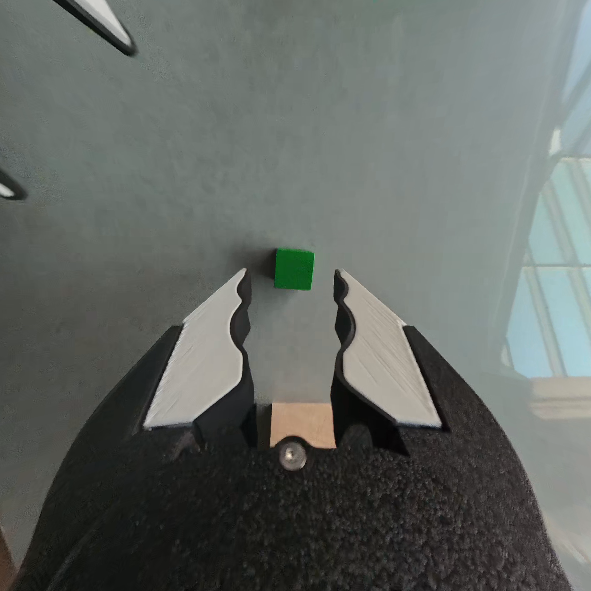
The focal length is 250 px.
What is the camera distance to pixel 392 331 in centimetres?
9.0

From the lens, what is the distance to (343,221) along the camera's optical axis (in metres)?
0.180

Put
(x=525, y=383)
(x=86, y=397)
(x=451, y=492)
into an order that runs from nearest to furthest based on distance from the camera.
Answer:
(x=451, y=492)
(x=86, y=397)
(x=525, y=383)

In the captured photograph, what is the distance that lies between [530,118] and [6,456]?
482mm

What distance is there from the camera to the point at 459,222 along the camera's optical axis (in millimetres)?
185

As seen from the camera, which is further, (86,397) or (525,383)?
(525,383)

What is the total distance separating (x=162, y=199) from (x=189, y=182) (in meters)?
0.022

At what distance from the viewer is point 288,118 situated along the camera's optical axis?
162 mm

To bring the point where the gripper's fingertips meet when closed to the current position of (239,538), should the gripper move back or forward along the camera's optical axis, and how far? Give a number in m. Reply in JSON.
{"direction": "back", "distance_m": 0.112}

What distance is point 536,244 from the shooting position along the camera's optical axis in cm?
19.2

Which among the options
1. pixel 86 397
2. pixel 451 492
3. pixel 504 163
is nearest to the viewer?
pixel 451 492

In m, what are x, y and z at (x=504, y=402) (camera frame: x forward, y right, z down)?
(0.226, 0.191, 0.098)

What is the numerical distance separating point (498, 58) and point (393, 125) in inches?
3.03

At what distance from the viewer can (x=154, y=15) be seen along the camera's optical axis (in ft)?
0.477

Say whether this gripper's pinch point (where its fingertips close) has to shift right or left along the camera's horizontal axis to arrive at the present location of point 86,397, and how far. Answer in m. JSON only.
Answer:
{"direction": "left", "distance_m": 0.169}

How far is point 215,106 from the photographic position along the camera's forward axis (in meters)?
0.158

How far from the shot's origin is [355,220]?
0.180m

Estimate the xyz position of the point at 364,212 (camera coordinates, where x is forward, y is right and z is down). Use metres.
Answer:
(0.179, 0.050, -0.060)

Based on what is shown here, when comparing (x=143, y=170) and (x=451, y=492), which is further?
(x=143, y=170)

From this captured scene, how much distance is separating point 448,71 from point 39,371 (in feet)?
1.190

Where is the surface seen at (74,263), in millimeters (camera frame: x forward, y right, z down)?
(176, -157, -23)

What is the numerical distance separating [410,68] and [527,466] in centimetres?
36.2

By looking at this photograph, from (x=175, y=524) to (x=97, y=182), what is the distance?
0.658 ft

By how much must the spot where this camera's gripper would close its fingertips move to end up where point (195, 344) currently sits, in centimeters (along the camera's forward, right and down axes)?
(-6.9, -3.4, 3.1)

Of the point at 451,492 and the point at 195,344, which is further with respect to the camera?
the point at 195,344

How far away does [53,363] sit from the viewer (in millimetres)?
192

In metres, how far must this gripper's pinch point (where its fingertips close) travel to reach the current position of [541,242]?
0.196
